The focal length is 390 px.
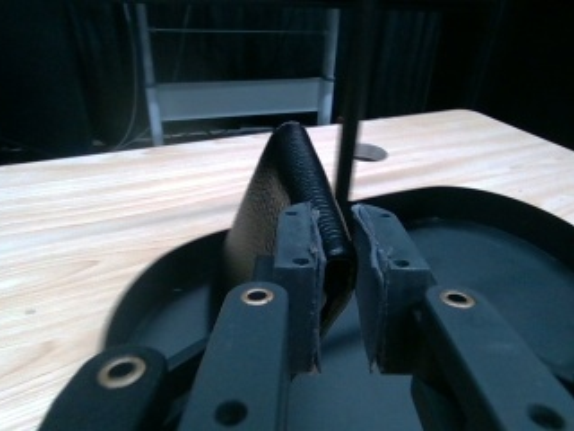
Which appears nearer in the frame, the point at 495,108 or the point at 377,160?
the point at 377,160

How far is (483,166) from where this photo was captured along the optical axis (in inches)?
16.24

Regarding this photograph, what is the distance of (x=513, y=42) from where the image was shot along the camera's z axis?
1226 mm

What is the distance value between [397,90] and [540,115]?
1215 mm

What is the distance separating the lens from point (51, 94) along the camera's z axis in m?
1.377

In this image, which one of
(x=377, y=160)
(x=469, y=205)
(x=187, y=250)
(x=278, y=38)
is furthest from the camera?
(x=278, y=38)

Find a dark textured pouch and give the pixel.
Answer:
(291,184)

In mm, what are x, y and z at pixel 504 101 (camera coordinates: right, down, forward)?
(738, -385, 1292)

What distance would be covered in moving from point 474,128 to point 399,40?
1869 millimetres

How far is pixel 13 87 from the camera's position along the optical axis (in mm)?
1446

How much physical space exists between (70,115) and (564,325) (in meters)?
1.537

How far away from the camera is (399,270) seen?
75 millimetres

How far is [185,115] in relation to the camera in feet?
5.279

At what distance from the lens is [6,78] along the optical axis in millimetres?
1444

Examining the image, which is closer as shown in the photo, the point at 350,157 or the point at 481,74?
the point at 350,157

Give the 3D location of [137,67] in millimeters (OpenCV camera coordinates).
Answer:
(-624, -618, 1637)

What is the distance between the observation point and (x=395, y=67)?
2.212 m

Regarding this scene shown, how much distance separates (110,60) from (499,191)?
68.11 inches
